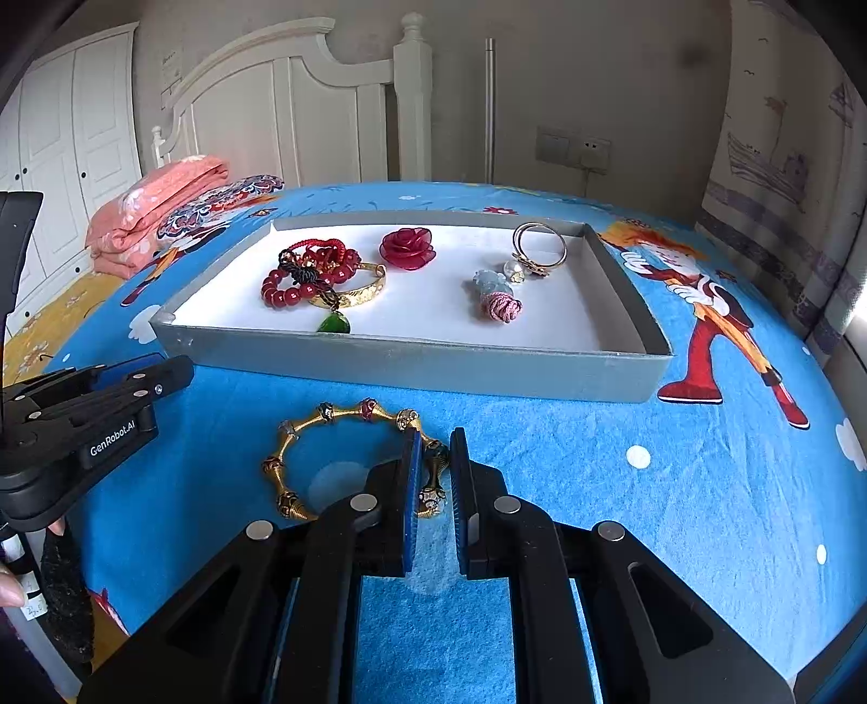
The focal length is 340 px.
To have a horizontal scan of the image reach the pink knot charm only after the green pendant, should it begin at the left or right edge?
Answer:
left
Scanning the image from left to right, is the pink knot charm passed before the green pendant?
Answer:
no
